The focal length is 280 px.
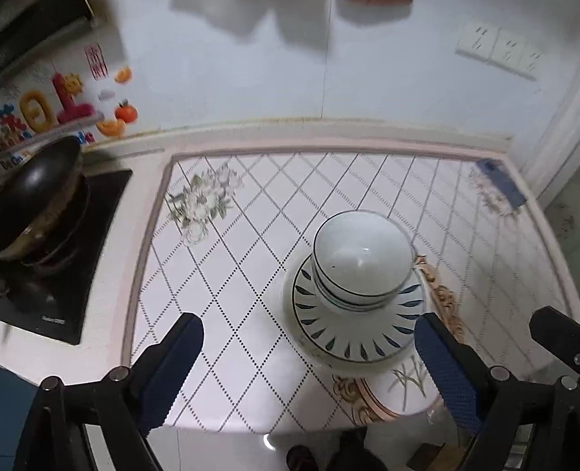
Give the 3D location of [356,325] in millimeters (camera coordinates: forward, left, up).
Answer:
(348, -87, -119)

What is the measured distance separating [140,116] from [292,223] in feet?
1.408

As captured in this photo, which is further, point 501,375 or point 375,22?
point 375,22

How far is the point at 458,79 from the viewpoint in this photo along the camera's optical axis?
1.470 ft

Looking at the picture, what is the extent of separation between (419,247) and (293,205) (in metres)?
0.229

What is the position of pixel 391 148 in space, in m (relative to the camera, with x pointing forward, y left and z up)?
(0.574, -0.226, 0.196)

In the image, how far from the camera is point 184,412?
0.301m

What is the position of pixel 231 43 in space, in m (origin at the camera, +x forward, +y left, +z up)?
(0.411, 0.110, 0.345)

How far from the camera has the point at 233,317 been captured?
1.242ft

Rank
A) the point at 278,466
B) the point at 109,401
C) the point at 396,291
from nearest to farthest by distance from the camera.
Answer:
the point at 109,401
the point at 396,291
the point at 278,466

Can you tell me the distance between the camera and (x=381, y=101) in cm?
52.0

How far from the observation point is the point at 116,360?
33.5 centimetres

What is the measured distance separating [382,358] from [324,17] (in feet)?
1.748

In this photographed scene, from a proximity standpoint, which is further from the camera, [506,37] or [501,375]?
[506,37]

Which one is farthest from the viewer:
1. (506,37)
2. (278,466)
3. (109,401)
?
(278,466)

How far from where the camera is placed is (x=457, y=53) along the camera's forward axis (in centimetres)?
39.6

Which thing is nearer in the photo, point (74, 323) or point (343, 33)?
point (74, 323)

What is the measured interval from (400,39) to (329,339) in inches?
20.61

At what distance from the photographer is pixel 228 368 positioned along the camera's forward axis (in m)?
0.338

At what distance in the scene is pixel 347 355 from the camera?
312 millimetres

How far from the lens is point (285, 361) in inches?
13.52

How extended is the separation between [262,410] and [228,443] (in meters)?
0.843
